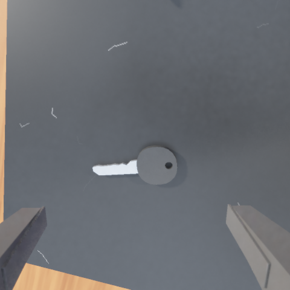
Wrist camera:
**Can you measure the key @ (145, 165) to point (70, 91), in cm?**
5.5

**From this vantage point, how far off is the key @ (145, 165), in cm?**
13.5

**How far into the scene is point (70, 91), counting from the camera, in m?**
0.131

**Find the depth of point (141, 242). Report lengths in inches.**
6.1

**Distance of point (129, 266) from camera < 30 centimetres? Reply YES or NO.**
YES

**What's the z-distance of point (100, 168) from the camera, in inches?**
5.5

